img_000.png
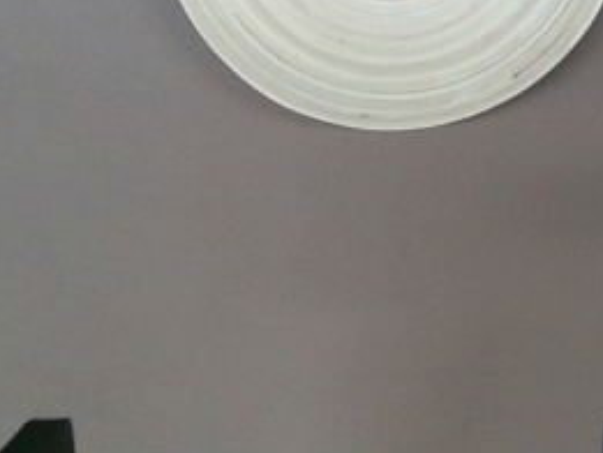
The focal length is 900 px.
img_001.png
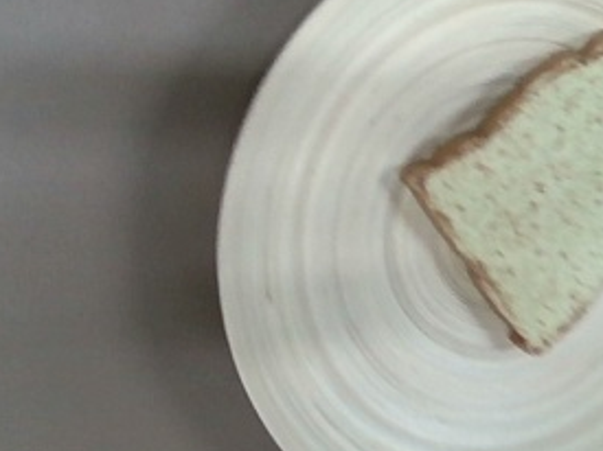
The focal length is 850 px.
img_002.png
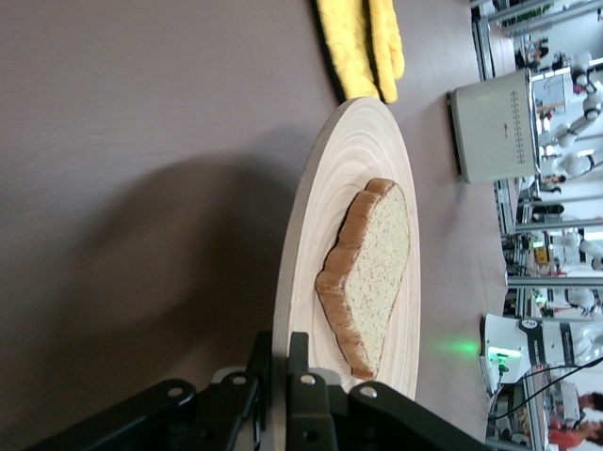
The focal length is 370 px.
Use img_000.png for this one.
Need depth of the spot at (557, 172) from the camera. 0.623 m
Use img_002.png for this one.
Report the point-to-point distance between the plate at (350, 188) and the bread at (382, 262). 0.064 m
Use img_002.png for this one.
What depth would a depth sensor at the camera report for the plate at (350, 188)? 0.248 m
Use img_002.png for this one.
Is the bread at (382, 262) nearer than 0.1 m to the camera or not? No
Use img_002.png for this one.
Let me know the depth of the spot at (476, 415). 0.889 m
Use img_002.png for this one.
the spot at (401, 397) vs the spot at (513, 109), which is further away The spot at (513, 109)
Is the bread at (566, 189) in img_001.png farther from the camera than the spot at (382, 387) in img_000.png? No
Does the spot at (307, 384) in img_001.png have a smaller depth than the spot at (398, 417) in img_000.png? Yes
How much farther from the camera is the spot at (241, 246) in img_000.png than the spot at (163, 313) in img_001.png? 0.278 m
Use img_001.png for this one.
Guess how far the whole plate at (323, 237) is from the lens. 0.385 m
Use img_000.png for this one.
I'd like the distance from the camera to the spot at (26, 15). 0.643 m
